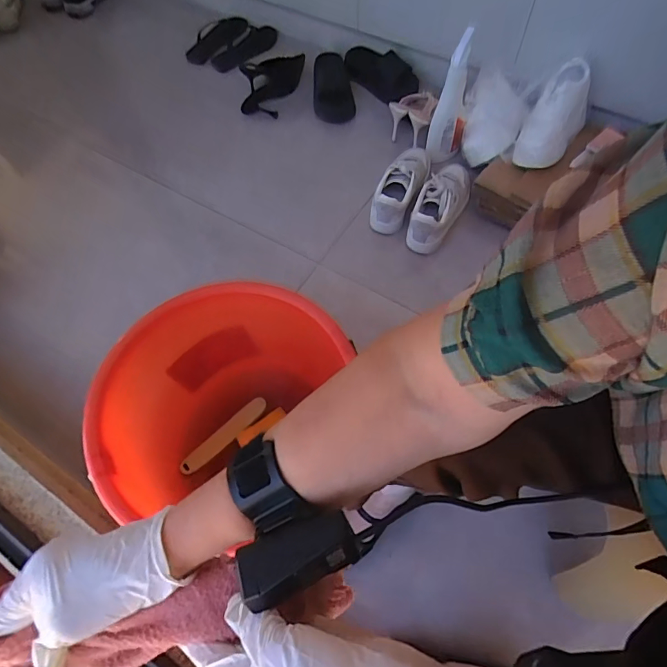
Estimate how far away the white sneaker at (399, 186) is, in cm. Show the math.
Edge pixels: (420, 148), (376, 232)
Physical size parallel to the image plane: about 21.2 cm
Apparent size = sqrt((420 - 376)^2 + (232 - 148)^2) = 95 px
Focal length: about 450 px
Depth = focal length * physical size / apparent size = 450 * 21.2 / 95 = 100.4 cm
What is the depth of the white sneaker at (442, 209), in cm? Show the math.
Edge pixels: (460, 164), (416, 253)
Physical size parallel to the image plane: about 21.3 cm
Apparent size = sqrt((460 - 416)^2 + (253 - 164)^2) = 99 px
Depth = focal length * physical size / apparent size = 450 * 21.3 / 99 = 96.8 cm
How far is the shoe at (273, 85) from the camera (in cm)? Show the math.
Edge pixels: (239, 69), (303, 69)
Physical size parallel to the image plane: about 16.9 cm
Apparent size = 303 - 239 = 64 px
Depth = focal length * physical size / apparent size = 450 * 16.9 / 64 = 118.8 cm
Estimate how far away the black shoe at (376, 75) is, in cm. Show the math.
Edge pixels: (351, 48), (415, 93)
Physical size parallel to the image plane: about 20.2 cm
Apparent size = sqrt((415 - 351)^2 + (93 - 48)^2) = 78 px
Depth = focal length * physical size / apparent size = 450 * 20.2 / 78 = 116.5 cm
